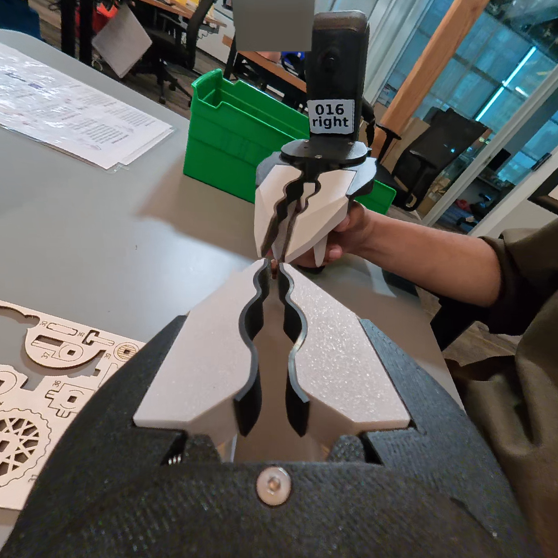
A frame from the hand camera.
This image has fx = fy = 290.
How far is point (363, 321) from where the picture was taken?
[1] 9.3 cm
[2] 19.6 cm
1
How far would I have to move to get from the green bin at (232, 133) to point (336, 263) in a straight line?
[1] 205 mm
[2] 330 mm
1
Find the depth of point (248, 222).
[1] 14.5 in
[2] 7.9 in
1
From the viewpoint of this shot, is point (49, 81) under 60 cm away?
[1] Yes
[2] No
1
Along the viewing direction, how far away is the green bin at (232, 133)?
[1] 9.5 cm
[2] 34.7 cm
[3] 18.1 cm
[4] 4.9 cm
2
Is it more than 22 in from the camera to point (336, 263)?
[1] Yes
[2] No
2
